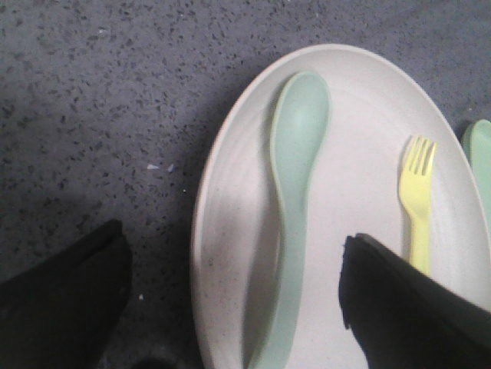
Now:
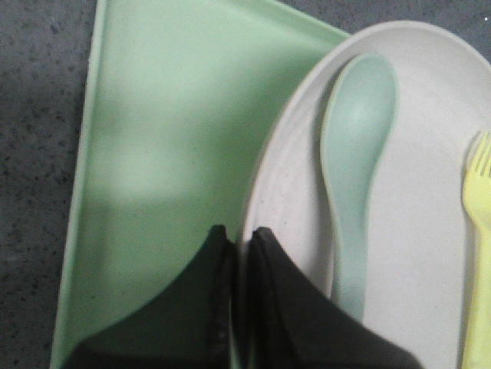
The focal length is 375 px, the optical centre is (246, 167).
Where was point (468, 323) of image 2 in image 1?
out of view
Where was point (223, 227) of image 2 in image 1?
on the gripper
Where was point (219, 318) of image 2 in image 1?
on the gripper
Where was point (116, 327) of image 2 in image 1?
on the gripper
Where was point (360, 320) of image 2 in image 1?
out of view
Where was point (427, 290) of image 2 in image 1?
out of view
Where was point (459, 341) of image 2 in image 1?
out of view
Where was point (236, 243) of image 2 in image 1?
on the gripper
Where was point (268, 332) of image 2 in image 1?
on the gripper
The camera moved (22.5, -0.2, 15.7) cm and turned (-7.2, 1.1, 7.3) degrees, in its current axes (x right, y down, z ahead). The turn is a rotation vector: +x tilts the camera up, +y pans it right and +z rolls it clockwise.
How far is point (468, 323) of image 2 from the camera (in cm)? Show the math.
Same point in image 1: out of view, so can't triangulate
Depth ≈ 21.5 cm
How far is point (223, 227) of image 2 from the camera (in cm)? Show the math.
Same point in image 1: it moves with the camera, so can't triangulate
Depth ≈ 12.1 cm
